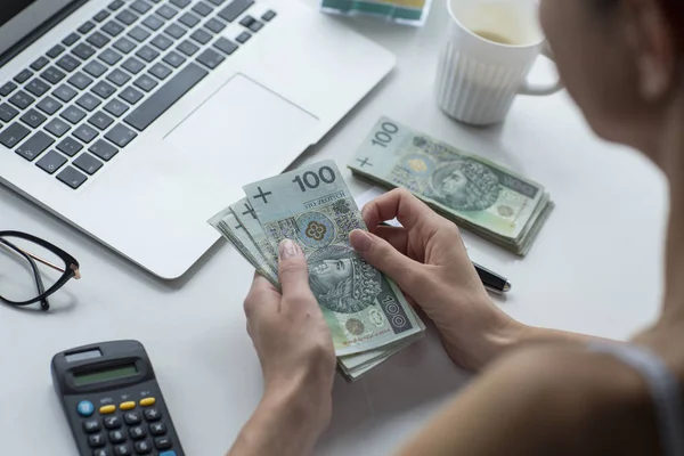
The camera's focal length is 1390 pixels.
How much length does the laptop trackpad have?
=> The object referred to as the laptop trackpad is roughly 105 mm long.
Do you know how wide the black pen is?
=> Side to side, the width of the black pen is about 9 mm.
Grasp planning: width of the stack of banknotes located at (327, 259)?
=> From the image, the width of the stack of banknotes located at (327, 259) is estimated at 66 mm.
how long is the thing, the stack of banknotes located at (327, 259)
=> Measured along its longest side, the stack of banknotes located at (327, 259) is about 137 mm.
